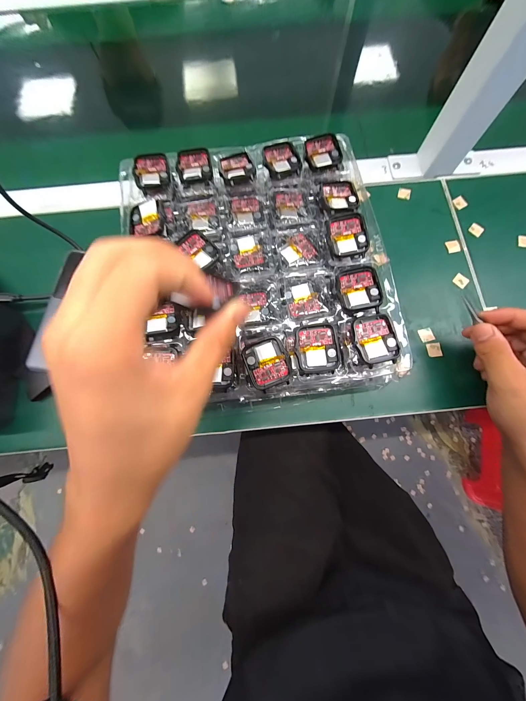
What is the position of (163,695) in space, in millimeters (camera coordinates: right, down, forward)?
(-253, 875, 640)

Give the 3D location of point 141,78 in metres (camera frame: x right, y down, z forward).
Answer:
(-0.414, -0.931, 0.862)

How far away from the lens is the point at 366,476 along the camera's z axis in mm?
394

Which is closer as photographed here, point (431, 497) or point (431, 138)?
point (431, 138)

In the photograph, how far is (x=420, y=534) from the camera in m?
0.350

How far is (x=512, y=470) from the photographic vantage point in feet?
0.811

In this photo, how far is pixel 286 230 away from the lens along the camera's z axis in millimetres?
268

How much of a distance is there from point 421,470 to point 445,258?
886 mm

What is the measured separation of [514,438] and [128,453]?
312 mm

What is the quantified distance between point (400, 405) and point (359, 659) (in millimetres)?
274

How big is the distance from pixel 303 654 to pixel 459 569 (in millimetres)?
910

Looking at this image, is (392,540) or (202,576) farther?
(202,576)

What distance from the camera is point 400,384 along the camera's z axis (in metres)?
0.281

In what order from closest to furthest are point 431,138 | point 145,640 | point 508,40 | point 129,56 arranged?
point 508,40
point 431,138
point 145,640
point 129,56

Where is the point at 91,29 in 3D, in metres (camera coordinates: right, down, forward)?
(-0.549, -1.027, 0.807)

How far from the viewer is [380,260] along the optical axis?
31.3cm

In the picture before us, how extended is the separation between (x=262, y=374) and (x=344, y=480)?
27.1 cm

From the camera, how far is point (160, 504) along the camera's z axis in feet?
2.793

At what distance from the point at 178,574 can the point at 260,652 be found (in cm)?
72.2

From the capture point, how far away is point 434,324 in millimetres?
290

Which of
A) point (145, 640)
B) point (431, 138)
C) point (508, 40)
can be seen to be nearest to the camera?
point (508, 40)

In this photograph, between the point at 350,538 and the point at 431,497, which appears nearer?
the point at 350,538

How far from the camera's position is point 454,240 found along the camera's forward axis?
315mm
